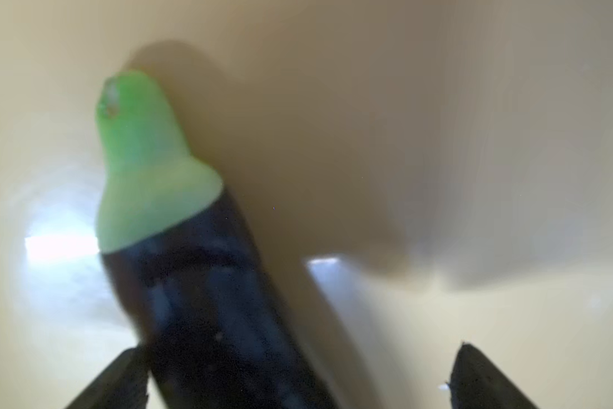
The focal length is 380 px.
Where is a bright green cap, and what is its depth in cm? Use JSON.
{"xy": [137, 144], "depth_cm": 7.7}
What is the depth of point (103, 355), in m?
0.104
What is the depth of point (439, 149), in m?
0.097
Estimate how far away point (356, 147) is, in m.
0.094
